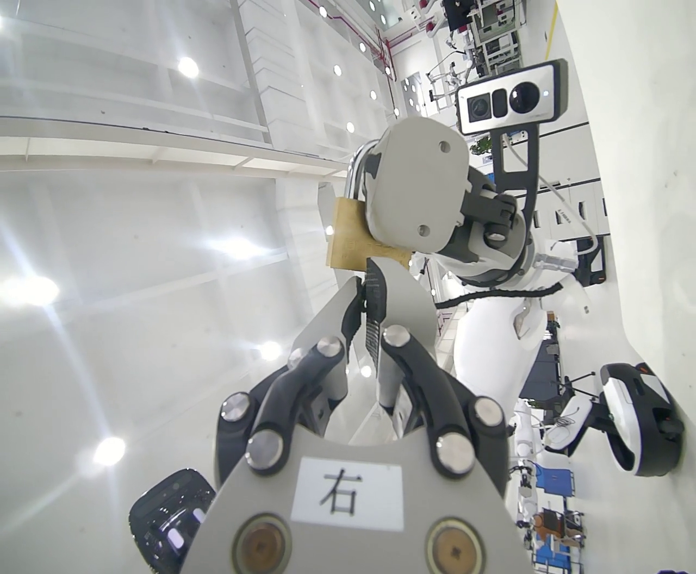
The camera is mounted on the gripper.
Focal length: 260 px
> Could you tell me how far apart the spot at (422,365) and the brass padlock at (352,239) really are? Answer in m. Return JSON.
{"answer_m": 0.07}
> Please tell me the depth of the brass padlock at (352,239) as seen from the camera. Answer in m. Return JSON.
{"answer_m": 0.13}
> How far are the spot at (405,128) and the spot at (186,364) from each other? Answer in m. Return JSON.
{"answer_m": 3.04}
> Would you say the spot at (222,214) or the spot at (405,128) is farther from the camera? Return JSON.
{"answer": "spot at (222,214)"}
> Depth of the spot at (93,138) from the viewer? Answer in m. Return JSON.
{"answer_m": 1.60}
